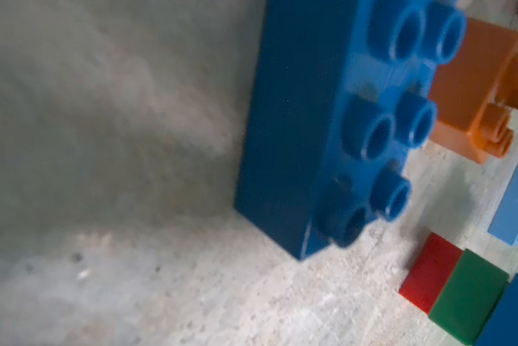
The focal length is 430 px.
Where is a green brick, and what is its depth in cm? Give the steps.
Position in the image: (475, 284)
Edge pixels: (448, 333), (488, 262)
Size in the image = sqrt((488 - 448)**2 + (333 - 262)**2) = 81 px
Real size ~ 3.1 cm
Distance = focal length * real size / size in the image = 430 * 3.1 / 81 = 16.5 cm
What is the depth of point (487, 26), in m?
0.128
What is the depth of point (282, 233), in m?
0.079
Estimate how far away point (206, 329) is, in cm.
9.8
